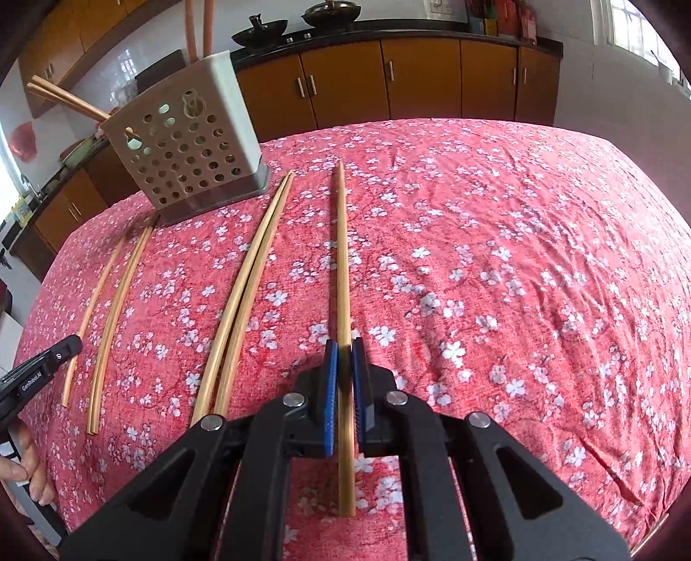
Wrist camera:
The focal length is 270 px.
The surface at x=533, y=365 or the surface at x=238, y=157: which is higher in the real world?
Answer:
surface at x=238, y=157
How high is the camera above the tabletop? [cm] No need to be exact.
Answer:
12
